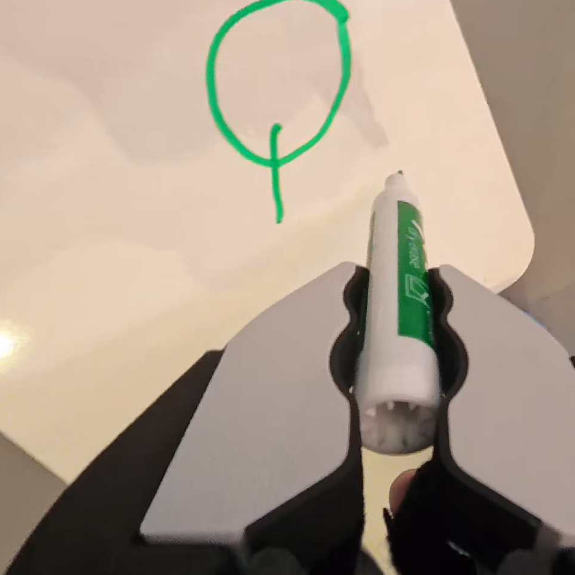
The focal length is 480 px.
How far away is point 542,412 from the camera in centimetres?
7.3

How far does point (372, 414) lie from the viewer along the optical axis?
89 millimetres

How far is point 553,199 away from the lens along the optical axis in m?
0.204

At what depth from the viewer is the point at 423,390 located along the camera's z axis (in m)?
0.084

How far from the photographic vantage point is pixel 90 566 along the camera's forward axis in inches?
2.57

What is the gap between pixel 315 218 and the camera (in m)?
0.197

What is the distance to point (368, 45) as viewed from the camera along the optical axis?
17.7 cm
